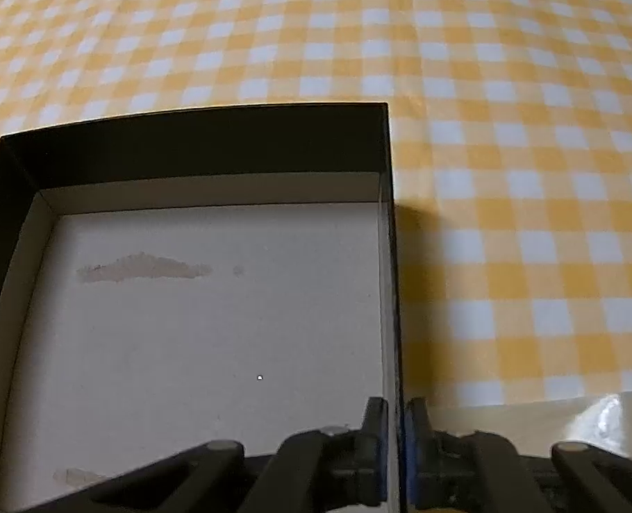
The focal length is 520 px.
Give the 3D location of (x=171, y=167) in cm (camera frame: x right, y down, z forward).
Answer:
(-7.5, -4.6, 25.7)

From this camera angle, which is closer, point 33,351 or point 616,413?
point 616,413

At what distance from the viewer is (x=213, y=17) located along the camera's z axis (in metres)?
0.38

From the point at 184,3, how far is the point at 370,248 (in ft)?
0.98

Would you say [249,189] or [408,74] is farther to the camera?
[408,74]

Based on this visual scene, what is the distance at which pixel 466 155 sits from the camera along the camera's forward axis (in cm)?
28.7

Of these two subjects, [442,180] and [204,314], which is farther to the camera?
[442,180]

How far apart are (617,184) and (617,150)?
30 mm

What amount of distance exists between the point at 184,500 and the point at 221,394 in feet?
0.53

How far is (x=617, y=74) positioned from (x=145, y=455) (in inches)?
15.46

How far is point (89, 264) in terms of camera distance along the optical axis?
0.27 m

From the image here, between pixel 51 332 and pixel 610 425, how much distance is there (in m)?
0.28

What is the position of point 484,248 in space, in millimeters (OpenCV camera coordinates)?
(86, -5, 255)

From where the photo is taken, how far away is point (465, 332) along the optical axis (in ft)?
0.77

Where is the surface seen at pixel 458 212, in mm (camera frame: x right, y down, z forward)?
(76, -24, 268)

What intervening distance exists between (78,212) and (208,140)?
0.11m

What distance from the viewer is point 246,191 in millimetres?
269

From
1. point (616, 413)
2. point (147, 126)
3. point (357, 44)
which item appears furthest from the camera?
point (357, 44)

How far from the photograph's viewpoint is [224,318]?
0.811 ft

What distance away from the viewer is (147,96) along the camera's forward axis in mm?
341

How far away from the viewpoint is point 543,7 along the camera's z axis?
36.7 centimetres

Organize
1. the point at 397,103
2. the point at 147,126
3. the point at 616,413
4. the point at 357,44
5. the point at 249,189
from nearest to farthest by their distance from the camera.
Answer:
the point at 616,413 < the point at 147,126 < the point at 249,189 < the point at 397,103 < the point at 357,44

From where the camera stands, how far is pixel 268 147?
9.56 inches
